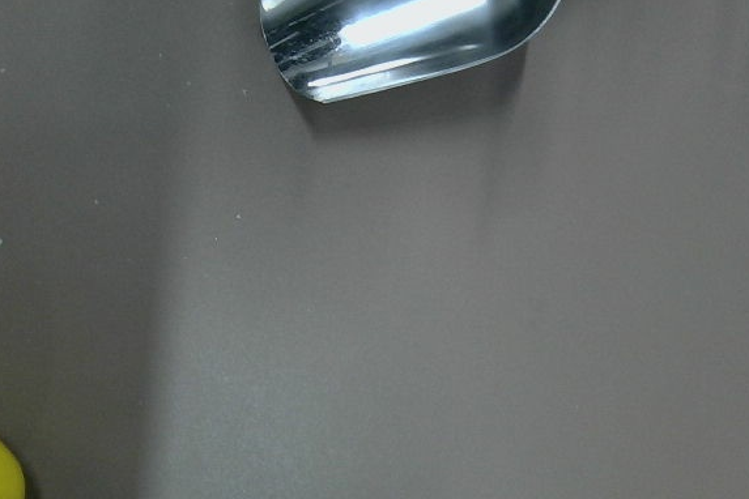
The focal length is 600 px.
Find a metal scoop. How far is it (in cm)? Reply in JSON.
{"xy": [356, 26], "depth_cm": 28.5}
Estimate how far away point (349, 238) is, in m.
0.322
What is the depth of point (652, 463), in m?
0.358
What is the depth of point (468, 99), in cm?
31.8
